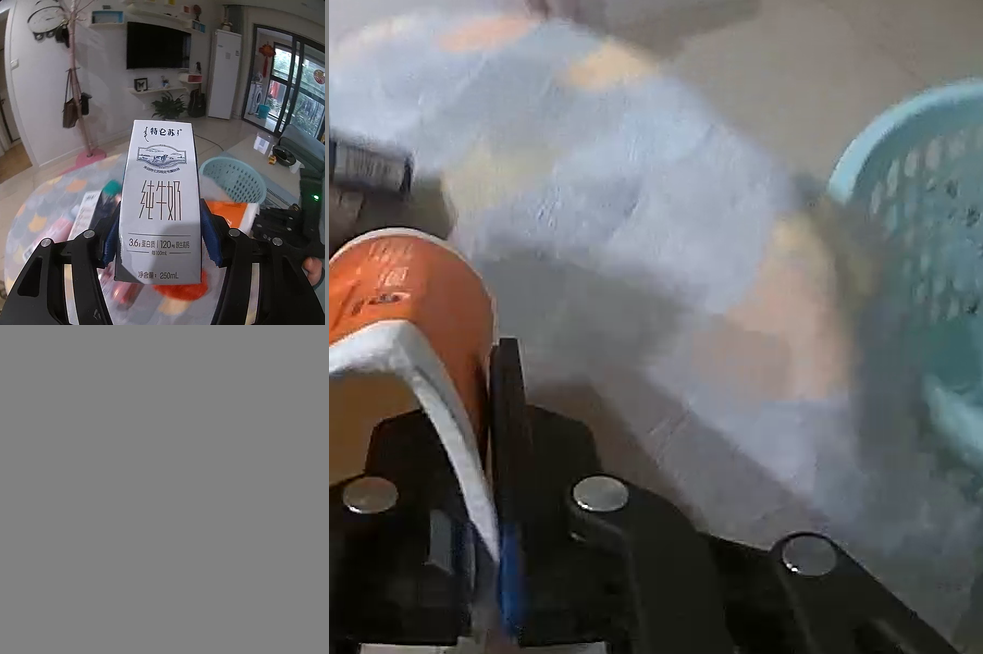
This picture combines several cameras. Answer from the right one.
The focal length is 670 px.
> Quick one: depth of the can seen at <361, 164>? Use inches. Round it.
about 9 in
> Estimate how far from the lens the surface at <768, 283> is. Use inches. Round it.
about 8 in
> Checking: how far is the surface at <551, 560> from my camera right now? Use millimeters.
about 79 mm
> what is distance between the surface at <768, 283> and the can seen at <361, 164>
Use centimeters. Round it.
about 15 cm
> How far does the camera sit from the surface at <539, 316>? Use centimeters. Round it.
about 21 cm
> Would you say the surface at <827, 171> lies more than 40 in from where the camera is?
yes
